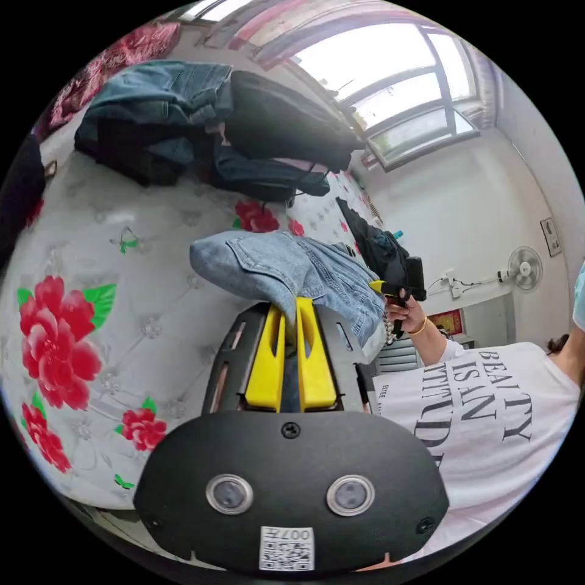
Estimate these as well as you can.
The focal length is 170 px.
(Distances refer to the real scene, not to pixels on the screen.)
distance from pixel x=382, y=272 to pixel x=261, y=365 is roughly 108.1 centimetres
The actual distance between pixel x=189, y=177 and pixel x=257, y=177 is close to 17.8 centimetres.
The nearer to the camera, of pixel x=261, y=365 and pixel x=257, y=177, is pixel x=261, y=365.
Along the camera's viewing axis, pixel x=220, y=324 is 30.9 centimetres out.
Between pixel x=382, y=272 and pixel x=214, y=321, the greater distance from the camera belongs to pixel x=382, y=272.
Judging by eye, pixel x=189, y=177 is 31.5 centimetres from the camera.
In this image, the depth of pixel x=206, y=294 is roughly 30.5 centimetres.
Pixel x=214, y=321 and pixel x=220, y=324 are 1.2 centimetres apart.
